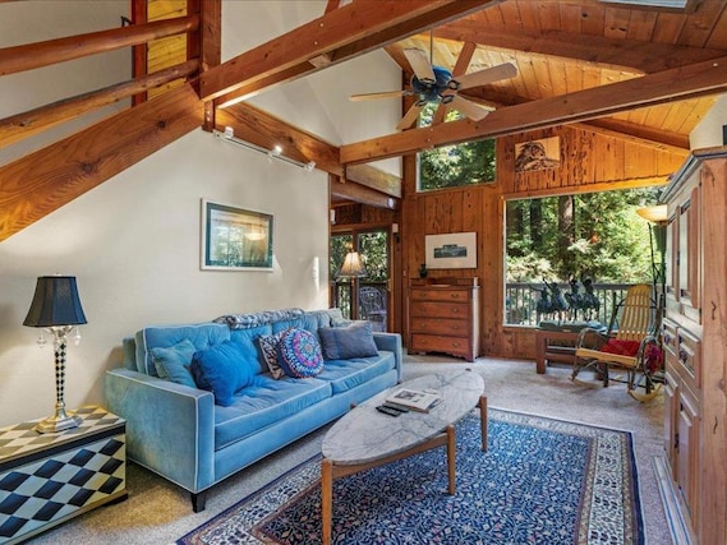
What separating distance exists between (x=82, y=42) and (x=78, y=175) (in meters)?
0.85

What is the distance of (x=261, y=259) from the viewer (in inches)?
148

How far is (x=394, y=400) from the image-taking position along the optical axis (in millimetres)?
2348

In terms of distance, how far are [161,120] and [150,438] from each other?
7.44 ft

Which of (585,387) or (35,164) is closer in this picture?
(35,164)

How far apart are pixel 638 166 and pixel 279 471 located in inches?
207

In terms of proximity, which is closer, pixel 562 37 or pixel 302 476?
pixel 302 476

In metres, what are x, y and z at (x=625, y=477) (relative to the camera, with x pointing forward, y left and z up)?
(2.26, -1.57, -1.24)

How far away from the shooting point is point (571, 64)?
3732mm

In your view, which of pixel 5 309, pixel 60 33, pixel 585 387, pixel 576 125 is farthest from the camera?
pixel 576 125

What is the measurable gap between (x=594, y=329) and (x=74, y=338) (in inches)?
200

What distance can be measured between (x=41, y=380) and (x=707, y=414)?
3.38 m

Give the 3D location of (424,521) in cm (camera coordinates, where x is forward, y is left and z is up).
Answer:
(187, -31, -124)

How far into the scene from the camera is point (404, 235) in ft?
21.1

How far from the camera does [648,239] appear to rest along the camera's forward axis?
538 centimetres

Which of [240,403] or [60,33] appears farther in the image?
[60,33]

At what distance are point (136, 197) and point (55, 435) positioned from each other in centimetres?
161

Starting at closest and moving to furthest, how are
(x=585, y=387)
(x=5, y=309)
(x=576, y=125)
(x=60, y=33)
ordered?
(x=5, y=309)
(x=60, y=33)
(x=585, y=387)
(x=576, y=125)

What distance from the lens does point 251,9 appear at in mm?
3590

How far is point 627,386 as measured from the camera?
3.89m

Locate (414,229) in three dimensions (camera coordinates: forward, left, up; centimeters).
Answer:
(635, -86, 73)

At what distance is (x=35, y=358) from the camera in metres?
2.24

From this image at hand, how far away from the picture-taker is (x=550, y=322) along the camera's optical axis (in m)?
4.82
